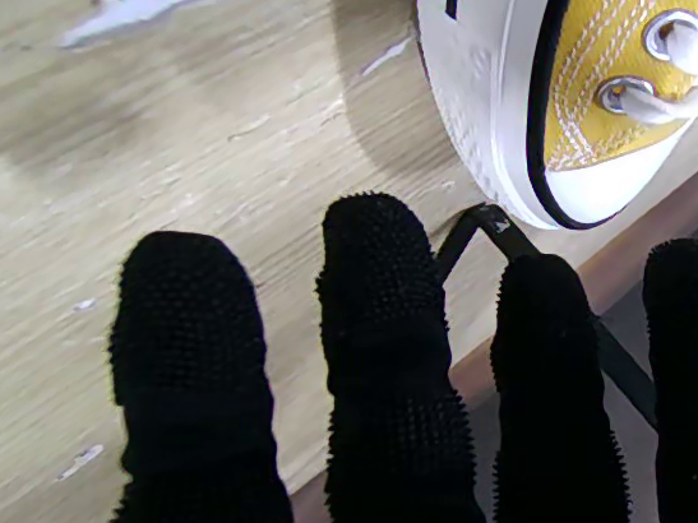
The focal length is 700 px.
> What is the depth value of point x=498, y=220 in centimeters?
around 26.5 centimetres
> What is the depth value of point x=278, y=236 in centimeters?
around 20.0 centimetres
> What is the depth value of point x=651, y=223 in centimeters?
around 45.2 centimetres
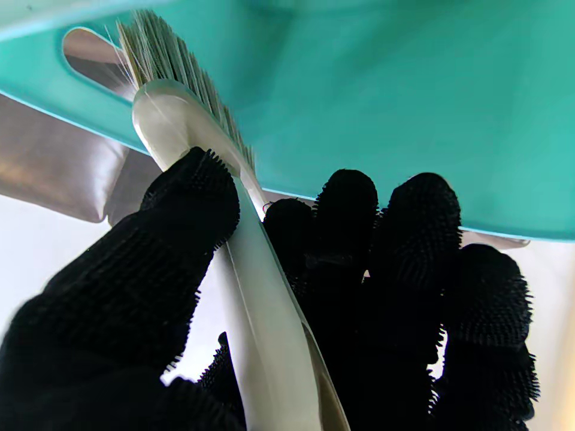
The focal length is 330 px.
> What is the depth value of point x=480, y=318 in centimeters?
around 8.1 centimetres
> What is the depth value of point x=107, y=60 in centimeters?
around 39.6 centimetres
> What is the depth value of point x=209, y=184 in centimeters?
around 8.6 centimetres
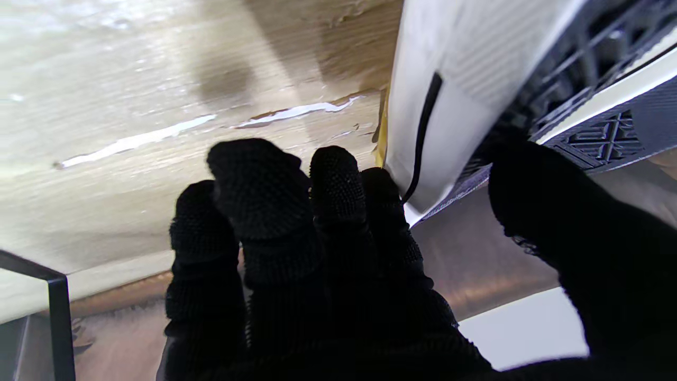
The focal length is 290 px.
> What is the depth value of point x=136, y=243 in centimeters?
around 26.7 centimetres
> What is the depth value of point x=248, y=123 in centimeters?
around 13.8 centimetres
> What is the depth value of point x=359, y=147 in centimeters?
around 21.6 centimetres
